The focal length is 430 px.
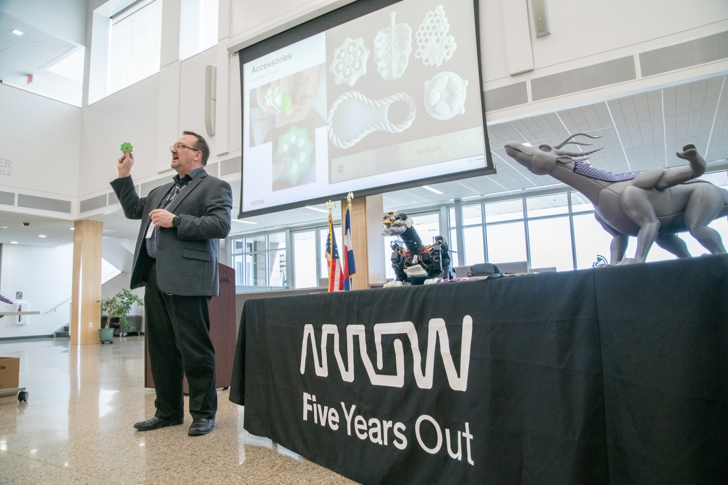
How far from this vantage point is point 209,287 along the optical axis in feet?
6.57

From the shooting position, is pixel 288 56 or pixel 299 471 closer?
pixel 299 471

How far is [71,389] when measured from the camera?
3332 millimetres

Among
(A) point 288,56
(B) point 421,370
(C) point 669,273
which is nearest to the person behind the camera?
(C) point 669,273

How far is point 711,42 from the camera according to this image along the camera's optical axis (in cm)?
367

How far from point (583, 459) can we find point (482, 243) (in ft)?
35.9

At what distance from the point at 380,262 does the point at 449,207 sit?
658 cm

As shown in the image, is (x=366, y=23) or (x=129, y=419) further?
(x=366, y=23)

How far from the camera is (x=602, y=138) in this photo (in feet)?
22.4

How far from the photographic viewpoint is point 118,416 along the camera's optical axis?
2.33 meters

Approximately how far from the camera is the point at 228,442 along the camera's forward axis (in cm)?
179

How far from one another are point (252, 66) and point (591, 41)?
12.6ft

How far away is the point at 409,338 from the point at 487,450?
1.13 feet

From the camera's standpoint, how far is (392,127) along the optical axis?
4.25m

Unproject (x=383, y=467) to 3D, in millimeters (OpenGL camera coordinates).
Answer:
(54, -642, -1224)

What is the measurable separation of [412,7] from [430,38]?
42 centimetres

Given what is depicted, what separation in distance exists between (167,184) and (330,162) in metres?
2.42

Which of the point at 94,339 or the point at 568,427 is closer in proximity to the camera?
the point at 568,427

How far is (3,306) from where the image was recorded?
13.0 meters

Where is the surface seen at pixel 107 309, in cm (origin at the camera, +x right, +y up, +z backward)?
(-683, -179, -1141)

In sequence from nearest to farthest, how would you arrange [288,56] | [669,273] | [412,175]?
[669,273] < [412,175] < [288,56]

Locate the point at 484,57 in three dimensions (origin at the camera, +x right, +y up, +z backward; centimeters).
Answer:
(129, 197, -456)

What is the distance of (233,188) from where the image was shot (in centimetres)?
767
